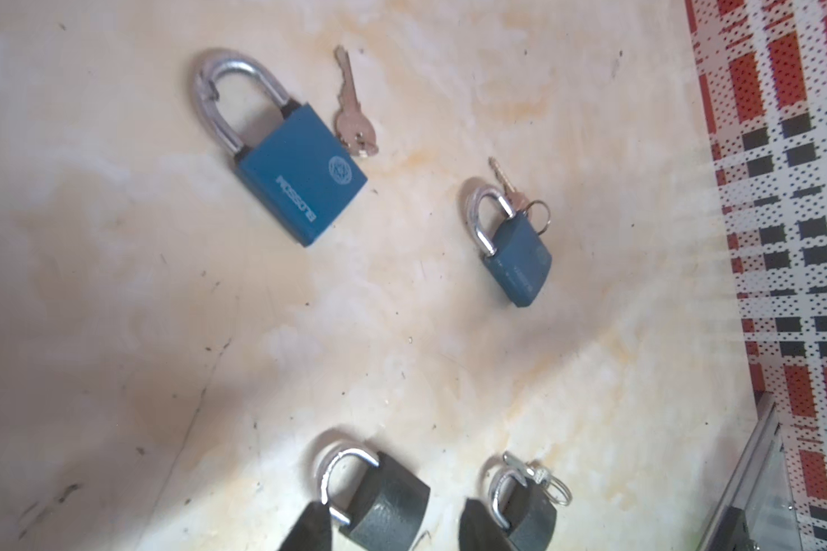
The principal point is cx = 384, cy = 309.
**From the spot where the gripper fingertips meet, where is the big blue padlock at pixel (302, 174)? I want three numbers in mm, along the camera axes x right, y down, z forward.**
-32, -96, 40

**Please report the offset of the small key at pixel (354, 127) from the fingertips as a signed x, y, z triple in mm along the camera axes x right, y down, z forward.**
-16, -124, 68

